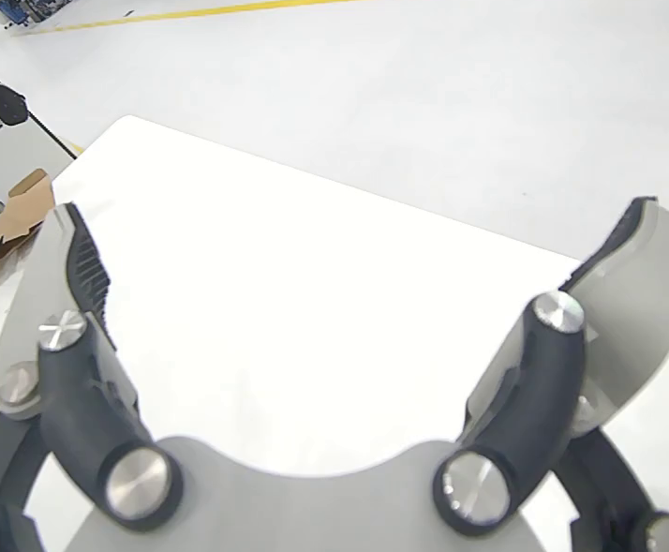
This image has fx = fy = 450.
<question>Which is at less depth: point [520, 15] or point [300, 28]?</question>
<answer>point [520, 15]</answer>
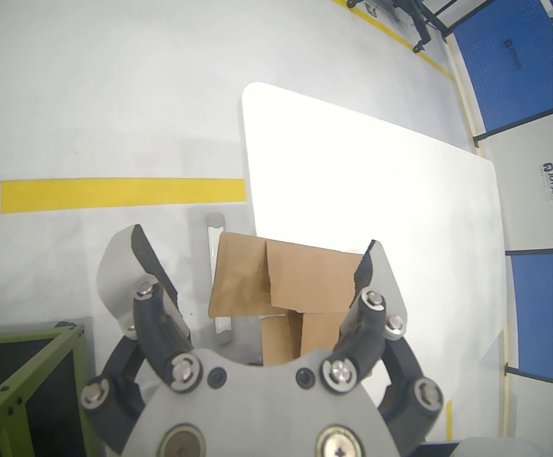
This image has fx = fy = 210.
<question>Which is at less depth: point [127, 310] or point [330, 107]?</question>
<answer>point [127, 310]</answer>
